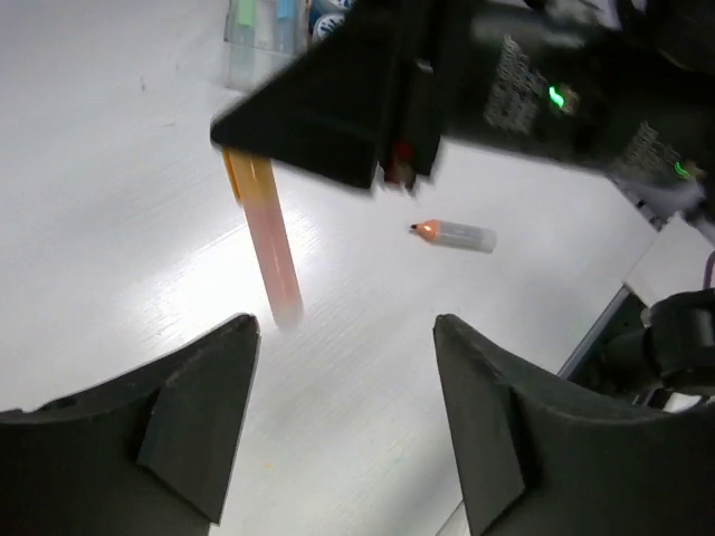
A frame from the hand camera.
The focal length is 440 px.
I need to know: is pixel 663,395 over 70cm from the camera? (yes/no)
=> no
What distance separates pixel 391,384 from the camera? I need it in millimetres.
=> approximately 404mm
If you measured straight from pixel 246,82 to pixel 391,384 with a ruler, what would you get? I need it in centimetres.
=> approximately 34.9cm
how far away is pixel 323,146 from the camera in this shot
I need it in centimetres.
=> approximately 17.4cm
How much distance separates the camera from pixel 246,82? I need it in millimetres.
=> approximately 467mm
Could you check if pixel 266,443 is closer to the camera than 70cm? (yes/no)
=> yes
